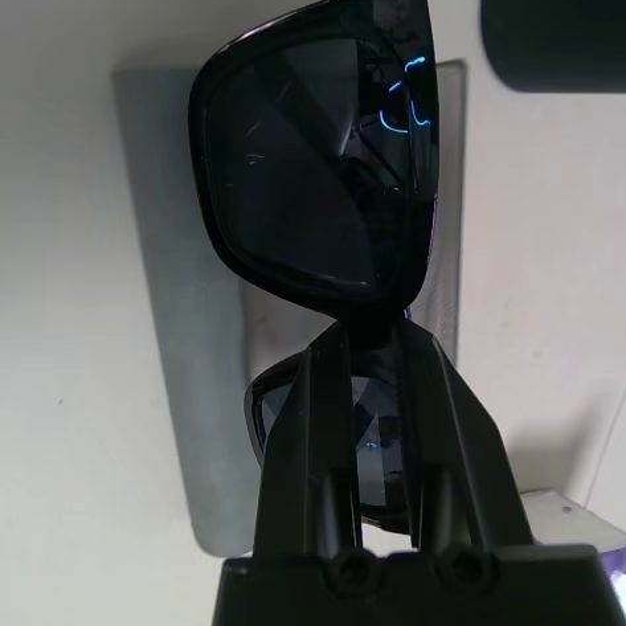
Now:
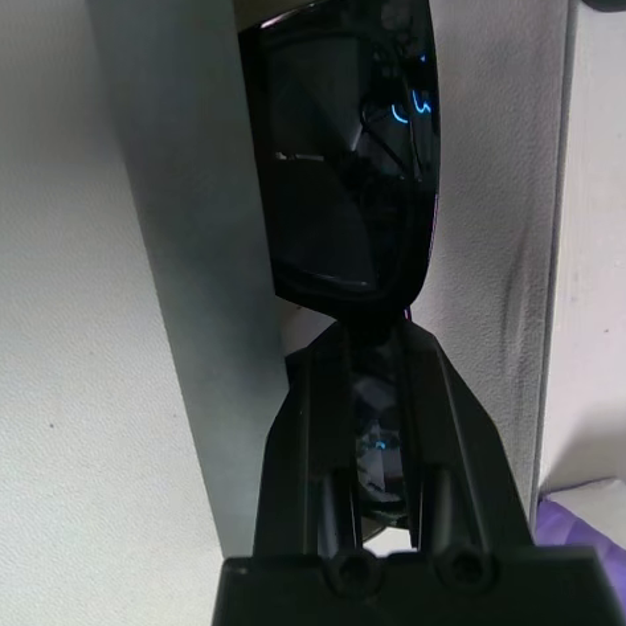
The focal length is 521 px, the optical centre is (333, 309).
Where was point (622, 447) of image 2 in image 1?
[557, 462]
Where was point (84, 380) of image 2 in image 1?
[85, 369]
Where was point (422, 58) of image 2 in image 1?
moved
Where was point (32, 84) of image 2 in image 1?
[63, 138]
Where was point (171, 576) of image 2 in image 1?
[145, 544]
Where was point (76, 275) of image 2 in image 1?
[85, 285]
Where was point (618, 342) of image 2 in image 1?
[549, 365]
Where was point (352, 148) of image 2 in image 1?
moved
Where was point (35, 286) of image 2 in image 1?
[52, 292]
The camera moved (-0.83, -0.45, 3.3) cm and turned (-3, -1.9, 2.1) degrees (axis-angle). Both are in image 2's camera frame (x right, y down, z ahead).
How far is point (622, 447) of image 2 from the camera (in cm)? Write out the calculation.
In image 1: (557, 462)
Lens distortion: small
With the camera's turn undone = (557, 462) rotated by (3, 1.9, -2.1) degrees = (580, 426)
Parallax in x = 580 - 622 = -42 px
Pixels from centre = 580 - 333 = 247 px
Depth = (focal length · move right - pixels from centre · move ahead) / parallax = (521 · (-0.83) - 247 · 3.3) / (-42) = (-432.43 - 815.1) / (-42) = -1247.53 / (-42) = 29.7 cm
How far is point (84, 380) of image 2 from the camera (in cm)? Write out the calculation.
In image 1: (85, 369)
Lens distortion: small
With the camera's turn undone = (85, 369) rotated by (3, 1.9, -2.1) degrees = (109, 349)
Parallax in y = 349 - 380 = -31 px
Pixels from centre = 349 - 309 = 40 px
Depth = (focal length · move down - pixels from centre · move ahead) / parallax = (521 · (-0.45) - 40 · 3.3) / (-31) = (-234.45 - 132) / (-31) = -366.45 / (-31) = 11.8 cm
